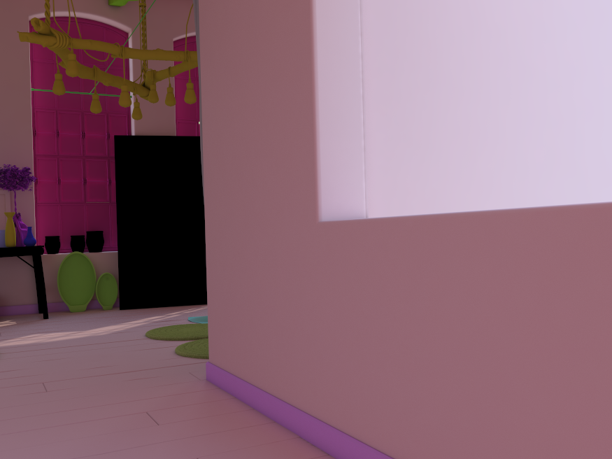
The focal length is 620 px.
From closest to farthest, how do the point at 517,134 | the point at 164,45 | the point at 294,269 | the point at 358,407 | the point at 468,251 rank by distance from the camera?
the point at 468,251 → the point at 358,407 → the point at 294,269 → the point at 517,134 → the point at 164,45

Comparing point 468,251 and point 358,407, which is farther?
point 358,407

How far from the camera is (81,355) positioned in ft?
15.3

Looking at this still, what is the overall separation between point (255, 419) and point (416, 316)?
1294 millimetres

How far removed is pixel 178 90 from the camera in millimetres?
8545

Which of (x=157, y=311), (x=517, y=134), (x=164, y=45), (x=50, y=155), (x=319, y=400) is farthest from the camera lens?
(x=164, y=45)

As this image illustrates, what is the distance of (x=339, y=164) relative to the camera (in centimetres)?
257

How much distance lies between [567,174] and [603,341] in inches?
84.4

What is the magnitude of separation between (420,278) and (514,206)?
1.41 meters

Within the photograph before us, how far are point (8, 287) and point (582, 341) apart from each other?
720 centimetres

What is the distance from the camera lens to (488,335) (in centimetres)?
169

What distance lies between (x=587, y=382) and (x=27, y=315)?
699 cm

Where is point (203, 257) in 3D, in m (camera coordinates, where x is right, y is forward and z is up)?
(-1.32, 7.96, -0.36)

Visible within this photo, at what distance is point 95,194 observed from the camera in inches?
315

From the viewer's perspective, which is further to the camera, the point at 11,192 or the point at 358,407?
the point at 11,192

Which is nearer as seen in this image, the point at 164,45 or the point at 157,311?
the point at 157,311

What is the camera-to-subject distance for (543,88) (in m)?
3.25

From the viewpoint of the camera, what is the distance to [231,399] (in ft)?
10.9

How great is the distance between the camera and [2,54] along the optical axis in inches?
288

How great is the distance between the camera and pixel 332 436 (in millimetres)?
2423

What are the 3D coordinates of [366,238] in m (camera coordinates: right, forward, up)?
(0.22, 2.21, -0.03)

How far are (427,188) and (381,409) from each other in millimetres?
1137

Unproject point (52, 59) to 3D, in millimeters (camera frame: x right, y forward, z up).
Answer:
(-3195, 7784, 2133)
